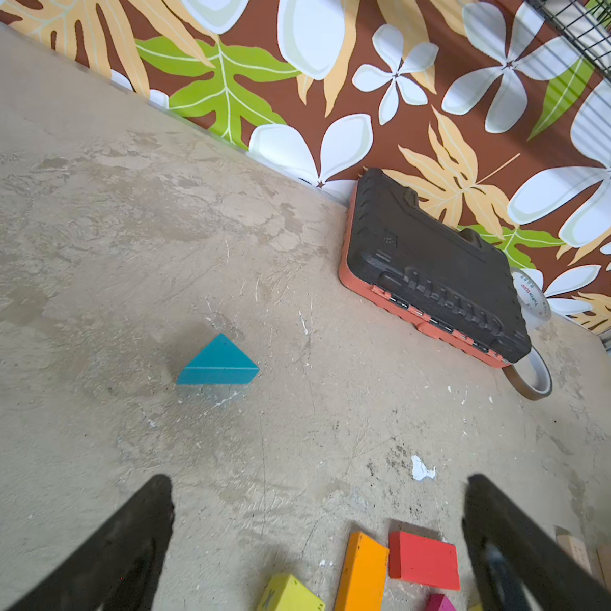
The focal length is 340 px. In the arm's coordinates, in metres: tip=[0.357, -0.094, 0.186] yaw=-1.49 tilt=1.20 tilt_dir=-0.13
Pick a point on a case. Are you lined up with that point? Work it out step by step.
Case: pixel (428, 272)
Spot straight below the gripper: (181, 556)
Gap right in the picture ≈ 0.208 m
Gap up in the picture ≈ 0.260 m
Picture right, in the arm's axes = (cos(yaw), sin(yaw)) = (cos(-1.49), sin(-1.49)) = (0.081, -0.997)
Picture up, in the arm's axes = (-sin(yaw), cos(yaw)) = (0.997, 0.081)
Move = gap right × picture right + gap up × picture up = 0.208 × (0.081, -0.997) + 0.260 × (0.997, 0.081) = (0.276, -0.186) m
New position = tip + move = (0.357, -0.094) + (0.276, -0.186) = (0.633, -0.280) m
Length of the move = √(0.276² + (-0.186)²) = 0.333 m
Lined up (within 0.02 m)? 0.333 ≥ 0.02, so no
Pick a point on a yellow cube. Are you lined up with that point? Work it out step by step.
Yellow cube: pixel (278, 590)
Spot straight below the gripper: (181, 556)
Gap right in the picture ≈ 0.056 m
Gap up in the picture ≈ -0.016 m
Picture right, in the arm's axes = (cos(yaw), sin(yaw)) = (cos(-1.49), sin(-1.49)) = (0.081, -0.997)
Picture up, in the arm's axes = (-sin(yaw), cos(yaw)) = (0.997, 0.081)
Move = gap right × picture right + gap up × picture up = 0.056 × (0.081, -0.997) + (-0.016) × (0.997, 0.081) = (-0.011, -0.057) m
New position = tip + move = (0.357, -0.094) + (-0.011, -0.057) = (0.346, -0.151) m
Length of the move = √((-0.011)² + (-0.057)²) = 0.058 m
Lined up (within 0.02 m)? 0.058 ≥ 0.02, so no
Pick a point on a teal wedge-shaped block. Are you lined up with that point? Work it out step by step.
Teal wedge-shaped block: pixel (221, 365)
Spot straight below the gripper: (181, 556)
Gap right in the picture ≈ -0.003 m
Gap up in the picture ≈ 0.108 m
Picture right, in the arm's axes = (cos(yaw), sin(yaw)) = (cos(-1.49), sin(-1.49)) = (0.081, -0.997)
Picture up, in the arm's axes = (-sin(yaw), cos(yaw)) = (0.997, 0.081)
Move = gap right × picture right + gap up × picture up = -0.003 × (0.081, -0.997) + 0.108 × (0.997, 0.081) = (0.107, 0.012) m
New position = tip + move = (0.357, -0.094) + (0.107, 0.012) = (0.464, -0.082) m
Length of the move = √(0.107² + 0.012²) = 0.108 m
Lined up (within 0.02 m)? 0.108 ≥ 0.02, so no
